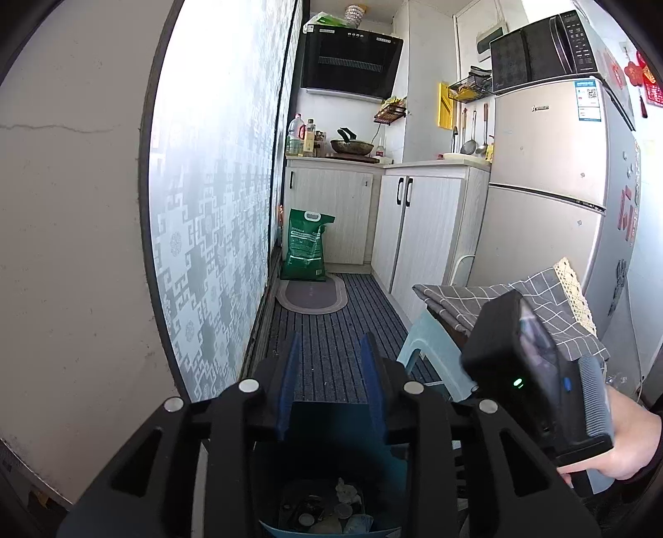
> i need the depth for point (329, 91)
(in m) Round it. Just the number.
1.6
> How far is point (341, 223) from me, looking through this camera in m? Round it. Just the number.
1.6
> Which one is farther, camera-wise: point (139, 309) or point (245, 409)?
point (139, 309)
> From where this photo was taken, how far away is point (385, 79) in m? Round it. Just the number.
1.5
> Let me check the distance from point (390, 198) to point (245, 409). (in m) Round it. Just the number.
1.4
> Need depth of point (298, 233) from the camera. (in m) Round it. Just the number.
1.5
